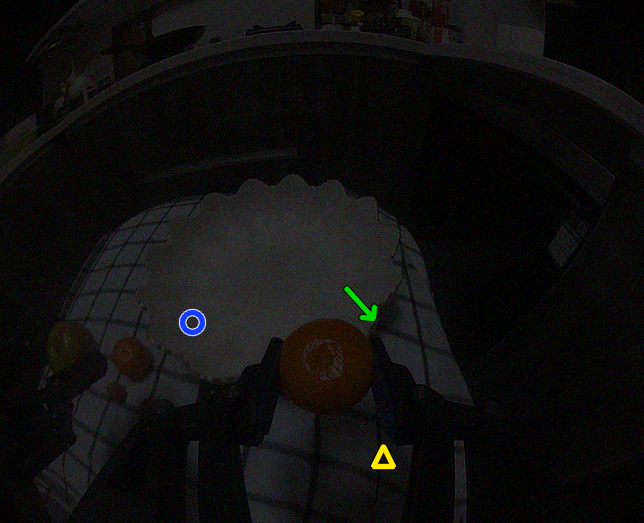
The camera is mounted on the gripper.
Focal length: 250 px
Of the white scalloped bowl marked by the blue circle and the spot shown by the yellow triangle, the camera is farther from the white scalloped bowl marked by the blue circle.
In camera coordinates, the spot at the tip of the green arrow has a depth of 0.185 m.
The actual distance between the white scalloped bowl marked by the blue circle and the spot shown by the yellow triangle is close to 0.229 m.
